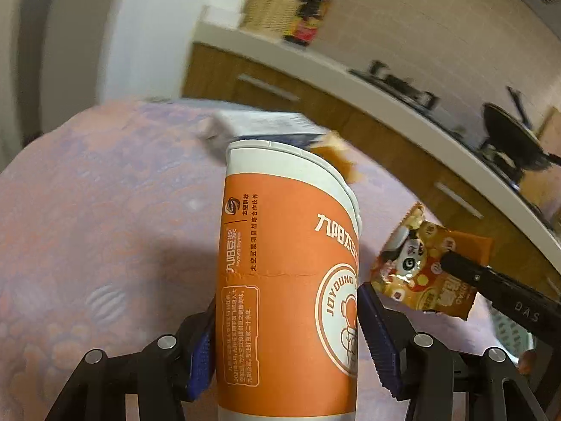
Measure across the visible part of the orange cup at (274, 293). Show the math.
Physical span ≈ 5.2 cm
Opposite edges: (217, 292), (356, 296)
Apparent span = sqrt((356 - 217)^2 + (296 - 292)^2) = 139 px
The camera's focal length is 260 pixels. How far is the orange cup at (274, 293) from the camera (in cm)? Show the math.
Distance = focal length * physical span / apparent span = 260 * 5.2 / 139 = 9.7 cm
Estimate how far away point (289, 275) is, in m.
0.085
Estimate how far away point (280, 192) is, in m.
0.094
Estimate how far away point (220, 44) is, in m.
0.445
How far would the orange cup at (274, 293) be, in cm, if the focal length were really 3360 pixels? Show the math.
Distance = focal length * physical span / apparent span = 3360 * 5.2 / 139 = 125.7 cm
